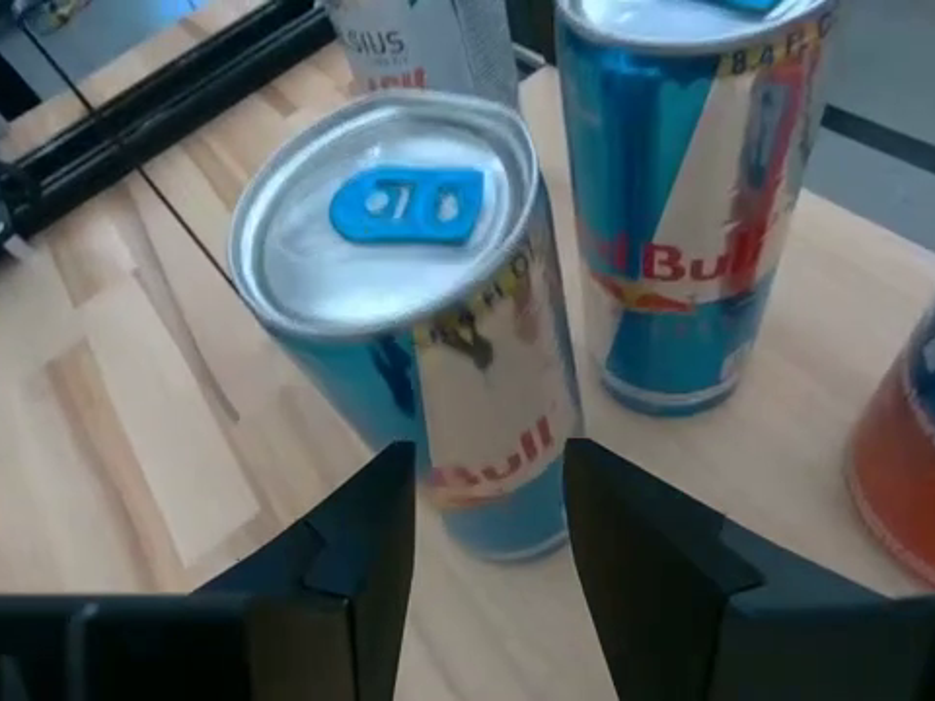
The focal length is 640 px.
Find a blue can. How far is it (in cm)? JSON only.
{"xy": [686, 71], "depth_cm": 10.9}
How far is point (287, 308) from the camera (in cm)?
9.5
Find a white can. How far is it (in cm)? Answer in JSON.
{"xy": [431, 45], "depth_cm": 19.7}
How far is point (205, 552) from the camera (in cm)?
27.9
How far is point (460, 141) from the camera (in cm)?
10.7
